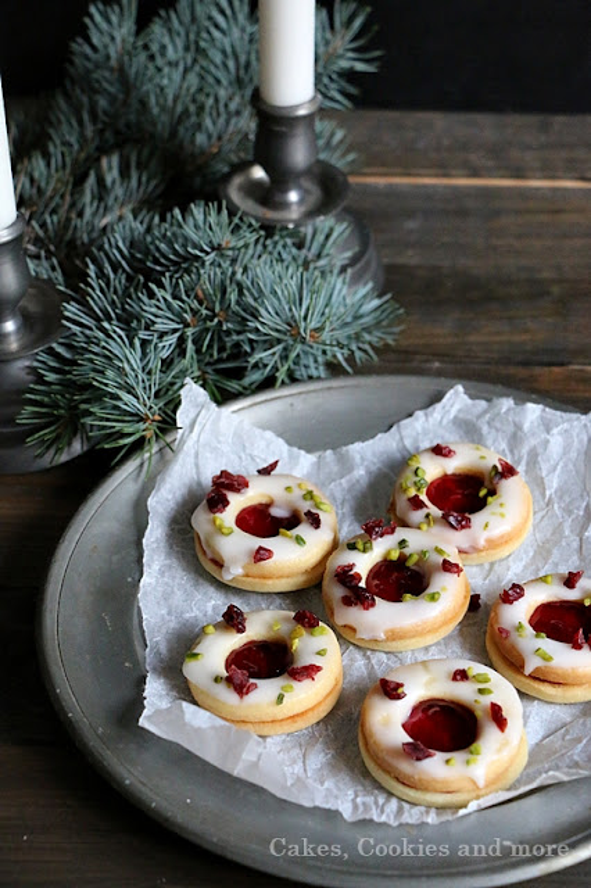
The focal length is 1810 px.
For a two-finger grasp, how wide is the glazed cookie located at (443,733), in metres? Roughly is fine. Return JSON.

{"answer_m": 0.05}

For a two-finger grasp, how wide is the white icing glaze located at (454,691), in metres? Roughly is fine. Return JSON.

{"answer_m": 0.05}

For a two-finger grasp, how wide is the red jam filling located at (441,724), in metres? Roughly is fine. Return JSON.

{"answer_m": 0.02}

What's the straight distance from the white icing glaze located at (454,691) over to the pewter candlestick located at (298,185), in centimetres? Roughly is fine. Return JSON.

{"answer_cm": 25}

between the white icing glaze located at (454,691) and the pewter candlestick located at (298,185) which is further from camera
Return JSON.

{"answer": "pewter candlestick"}

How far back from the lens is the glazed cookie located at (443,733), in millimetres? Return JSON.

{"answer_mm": 561}

